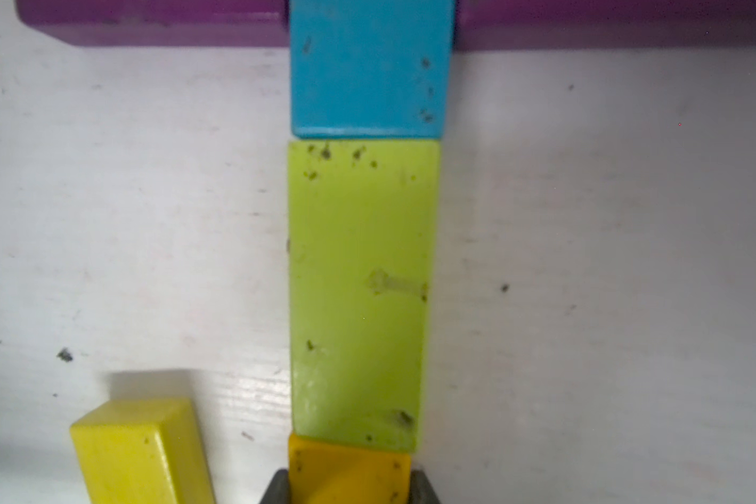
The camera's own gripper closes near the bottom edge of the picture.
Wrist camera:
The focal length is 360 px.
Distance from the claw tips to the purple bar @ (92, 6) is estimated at 11.7 cm.
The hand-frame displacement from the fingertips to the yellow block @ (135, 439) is 5.6 cm to the left, 1.2 cm up and 0.4 cm forward.
